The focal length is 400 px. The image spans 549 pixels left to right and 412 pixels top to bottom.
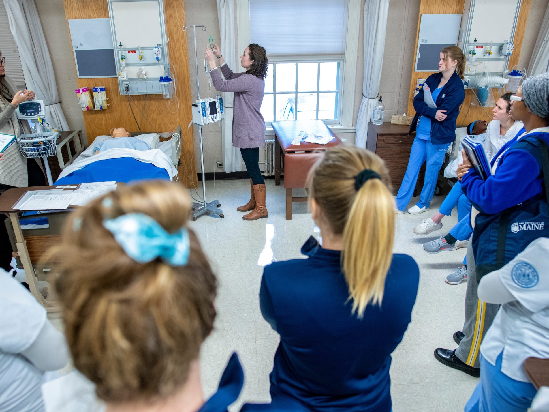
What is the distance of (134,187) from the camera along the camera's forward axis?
613mm

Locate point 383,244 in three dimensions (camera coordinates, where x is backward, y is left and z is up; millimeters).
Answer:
(-925, -249, -88)

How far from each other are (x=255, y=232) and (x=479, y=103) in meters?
2.82

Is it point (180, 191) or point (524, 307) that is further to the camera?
point (524, 307)

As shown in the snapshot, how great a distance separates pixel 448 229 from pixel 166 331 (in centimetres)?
368

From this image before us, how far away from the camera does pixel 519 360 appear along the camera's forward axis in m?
1.28

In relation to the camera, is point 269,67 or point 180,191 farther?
point 269,67

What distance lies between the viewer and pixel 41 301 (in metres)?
2.61

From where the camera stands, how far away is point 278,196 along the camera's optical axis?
178 inches

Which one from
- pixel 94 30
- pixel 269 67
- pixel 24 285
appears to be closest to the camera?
pixel 24 285

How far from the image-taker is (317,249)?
100cm

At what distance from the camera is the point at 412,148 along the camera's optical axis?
3903 millimetres

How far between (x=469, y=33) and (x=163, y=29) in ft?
9.95

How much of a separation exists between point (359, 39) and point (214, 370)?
12.3 feet

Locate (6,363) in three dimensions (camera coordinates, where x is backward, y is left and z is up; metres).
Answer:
(-1.02, 0.70, -0.41)

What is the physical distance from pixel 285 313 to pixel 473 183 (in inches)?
50.8

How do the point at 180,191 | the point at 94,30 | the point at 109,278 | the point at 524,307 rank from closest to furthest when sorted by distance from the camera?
the point at 109,278, the point at 180,191, the point at 524,307, the point at 94,30

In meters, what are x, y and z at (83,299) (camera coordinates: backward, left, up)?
(-0.55, 0.27, -0.13)

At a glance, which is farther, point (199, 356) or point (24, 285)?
point (24, 285)

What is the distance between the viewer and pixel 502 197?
1.69 metres

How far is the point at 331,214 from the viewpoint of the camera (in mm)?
1009

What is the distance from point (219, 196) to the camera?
4.49 meters

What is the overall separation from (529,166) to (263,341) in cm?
164
